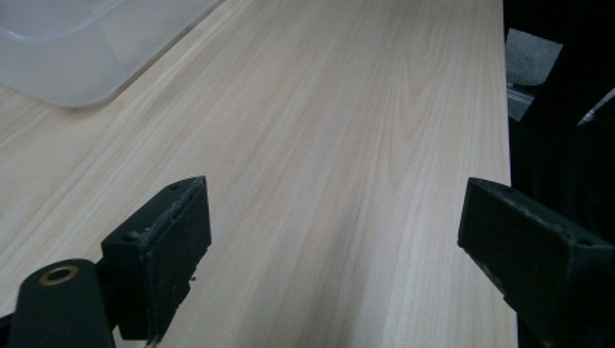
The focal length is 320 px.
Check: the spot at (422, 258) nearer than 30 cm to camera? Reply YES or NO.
YES

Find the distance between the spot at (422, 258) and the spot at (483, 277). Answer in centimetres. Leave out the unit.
3.1

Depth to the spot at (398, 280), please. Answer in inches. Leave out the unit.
5.8

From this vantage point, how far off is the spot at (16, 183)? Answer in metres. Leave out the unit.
0.147

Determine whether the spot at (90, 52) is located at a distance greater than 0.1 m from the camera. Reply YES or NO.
YES

